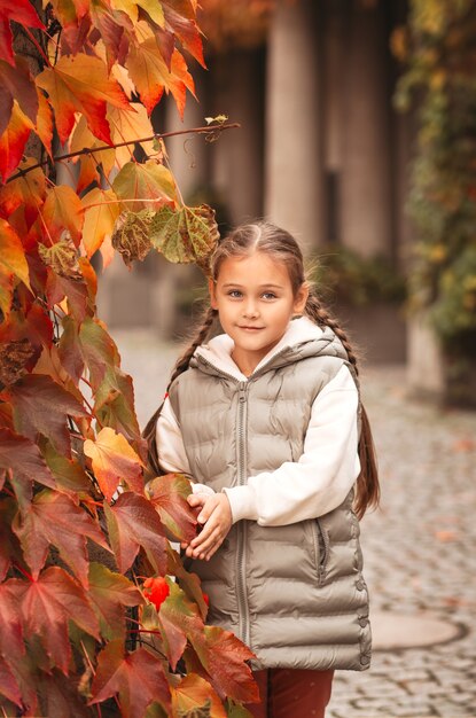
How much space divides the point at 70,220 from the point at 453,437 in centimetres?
860

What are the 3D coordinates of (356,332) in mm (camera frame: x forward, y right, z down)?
(15258, 1408, -321)

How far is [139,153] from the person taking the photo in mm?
2191

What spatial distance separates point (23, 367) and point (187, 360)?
3.38 ft

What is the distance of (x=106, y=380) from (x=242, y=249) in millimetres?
721

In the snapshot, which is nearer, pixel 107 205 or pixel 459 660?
pixel 107 205

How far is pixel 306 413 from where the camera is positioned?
2.55m

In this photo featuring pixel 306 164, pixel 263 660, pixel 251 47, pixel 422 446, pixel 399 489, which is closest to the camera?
pixel 263 660

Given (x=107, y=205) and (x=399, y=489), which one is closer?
(x=107, y=205)

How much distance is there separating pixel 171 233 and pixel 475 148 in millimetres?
9524

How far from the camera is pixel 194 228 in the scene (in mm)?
1924

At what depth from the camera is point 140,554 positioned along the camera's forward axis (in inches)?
81.7

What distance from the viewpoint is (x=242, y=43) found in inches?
676

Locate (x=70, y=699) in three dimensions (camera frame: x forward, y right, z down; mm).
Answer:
(1806, -236, 480)

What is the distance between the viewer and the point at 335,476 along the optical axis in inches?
98.3

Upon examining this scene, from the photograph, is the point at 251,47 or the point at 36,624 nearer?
the point at 36,624

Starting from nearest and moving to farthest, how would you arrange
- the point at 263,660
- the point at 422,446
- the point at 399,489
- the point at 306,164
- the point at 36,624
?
the point at 36,624, the point at 263,660, the point at 399,489, the point at 422,446, the point at 306,164

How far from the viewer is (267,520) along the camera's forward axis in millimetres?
2463

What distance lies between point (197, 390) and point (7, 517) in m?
0.93

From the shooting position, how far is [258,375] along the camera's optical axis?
262 cm

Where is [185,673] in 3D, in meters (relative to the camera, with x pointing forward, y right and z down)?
(2.21, -0.09, 0.54)

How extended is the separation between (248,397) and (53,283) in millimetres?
858

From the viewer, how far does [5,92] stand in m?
1.61
